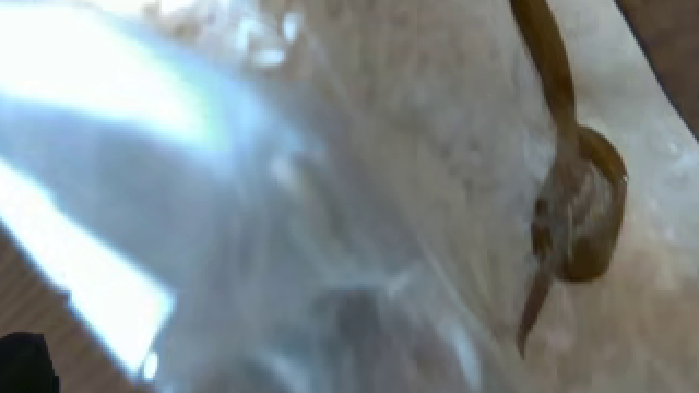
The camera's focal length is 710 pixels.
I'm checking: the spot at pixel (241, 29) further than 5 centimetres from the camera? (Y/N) Y
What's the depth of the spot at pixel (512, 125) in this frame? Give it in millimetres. It's 107 millimetres away.
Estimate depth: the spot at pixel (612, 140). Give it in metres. Depth: 0.107 metres.
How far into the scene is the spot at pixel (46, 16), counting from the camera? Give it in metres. Estimated at 0.109 metres.
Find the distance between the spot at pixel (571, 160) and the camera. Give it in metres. 0.109 metres or so.
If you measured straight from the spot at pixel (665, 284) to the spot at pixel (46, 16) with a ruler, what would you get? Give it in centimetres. My estimate is 10.9 centimetres.
